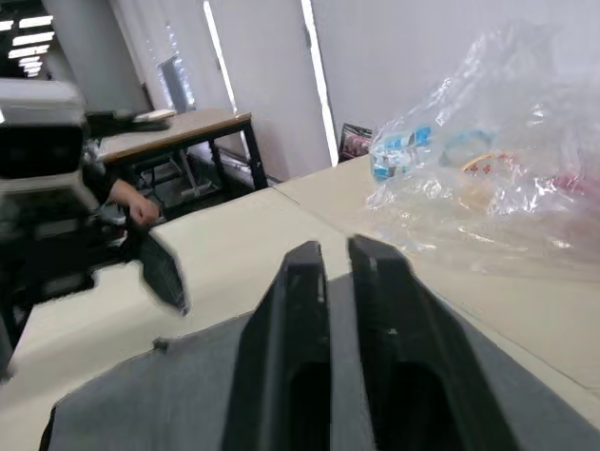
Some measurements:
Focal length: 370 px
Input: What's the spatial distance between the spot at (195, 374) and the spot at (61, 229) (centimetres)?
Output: The vector from the spot at (195, 374) to the spot at (61, 229) has a length of 14.6 centimetres.
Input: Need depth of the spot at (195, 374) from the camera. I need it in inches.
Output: The spot at (195, 374) sits 11.3 inches from the camera.
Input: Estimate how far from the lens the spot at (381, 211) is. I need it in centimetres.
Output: From where the picture was taken, the spot at (381, 211) is about 48.7 centimetres away.
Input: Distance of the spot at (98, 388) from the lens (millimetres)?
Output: Along the camera's viewing axis, the spot at (98, 388) is 296 millimetres out.
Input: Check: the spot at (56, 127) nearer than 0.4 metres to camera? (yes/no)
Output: Yes.
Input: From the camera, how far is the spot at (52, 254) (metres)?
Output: The spot at (52, 254) lies at roughly 0.208 metres from the camera.
